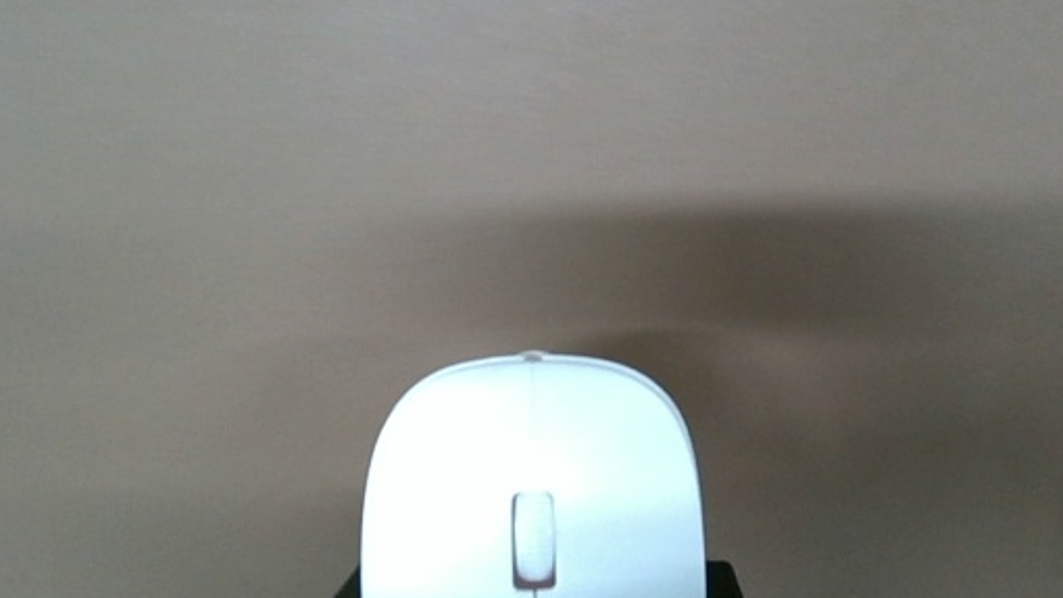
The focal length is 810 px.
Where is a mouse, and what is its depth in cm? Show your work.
Position in the image: (534, 505)
Edges: (361, 568), (703, 568)
Apparent span = 703 - 361 = 342 px
Physical span ≈ 5.8 cm
Distance = focal length * physical span / apparent span = 810 * 5.8 / 342 = 13.7 cm
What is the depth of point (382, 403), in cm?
20.8
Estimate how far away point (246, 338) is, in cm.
20.6
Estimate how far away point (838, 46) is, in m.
0.18
